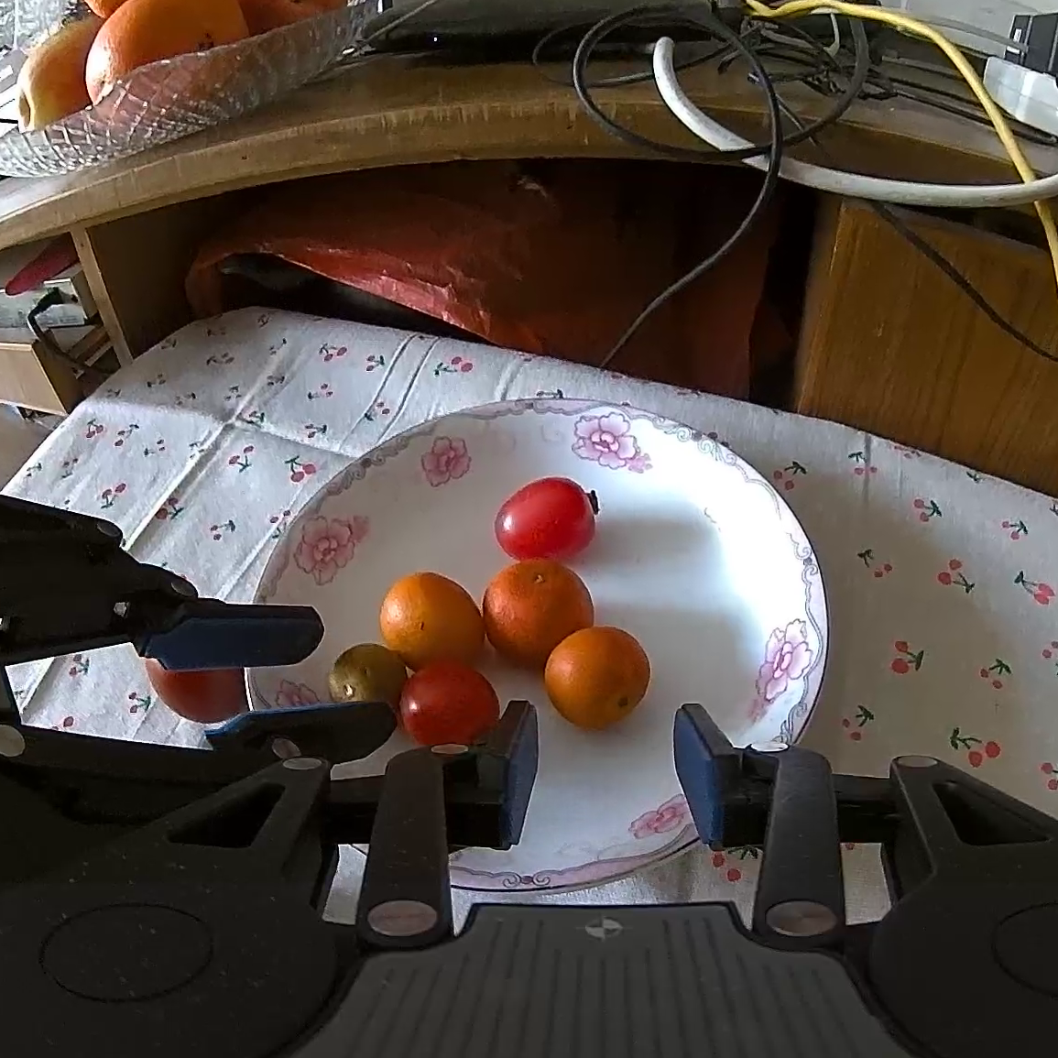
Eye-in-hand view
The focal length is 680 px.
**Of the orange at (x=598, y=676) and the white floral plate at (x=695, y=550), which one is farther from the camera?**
It's the white floral plate.

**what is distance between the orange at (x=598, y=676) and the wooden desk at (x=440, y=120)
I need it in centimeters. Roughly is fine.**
Approximately 21 cm.

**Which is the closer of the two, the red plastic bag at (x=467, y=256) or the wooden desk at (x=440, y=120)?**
The wooden desk.

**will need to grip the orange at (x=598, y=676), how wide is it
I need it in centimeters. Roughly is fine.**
It measures about 3 cm.

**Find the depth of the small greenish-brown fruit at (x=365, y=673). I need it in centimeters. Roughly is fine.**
The depth is 19 cm.

